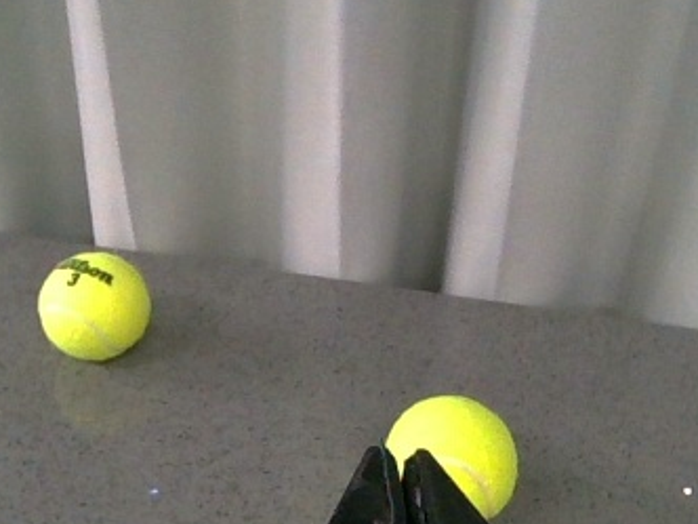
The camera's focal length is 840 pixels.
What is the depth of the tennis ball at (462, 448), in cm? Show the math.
Physical size: about 6.3 cm
Edges: (402, 414), (515, 478)
Apparent size = sqrt((515 - 402)^2 + (478 - 414)^2) = 130 px
Depth = focal length * physical size / apparent size = 840 * 6.3 / 130 = 40.7 cm
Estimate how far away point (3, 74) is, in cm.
62.5
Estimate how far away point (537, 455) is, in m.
0.486
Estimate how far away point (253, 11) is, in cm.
56.5
